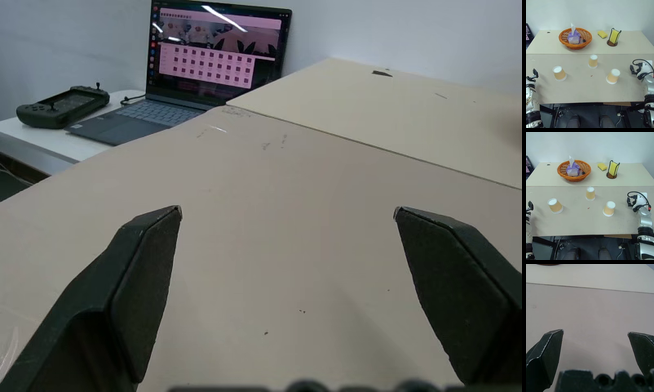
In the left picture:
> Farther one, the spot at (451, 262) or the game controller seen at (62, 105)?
game controller seen at (62, 105)
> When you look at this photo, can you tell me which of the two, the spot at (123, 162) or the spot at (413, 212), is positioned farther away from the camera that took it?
spot at (123, 162)
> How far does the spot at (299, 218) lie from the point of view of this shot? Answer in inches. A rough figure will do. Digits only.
8
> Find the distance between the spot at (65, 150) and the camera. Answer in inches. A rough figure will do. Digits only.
21
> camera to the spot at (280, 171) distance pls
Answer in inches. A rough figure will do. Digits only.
9
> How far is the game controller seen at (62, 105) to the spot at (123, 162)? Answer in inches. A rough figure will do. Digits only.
20
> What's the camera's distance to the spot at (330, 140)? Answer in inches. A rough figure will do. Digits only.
12
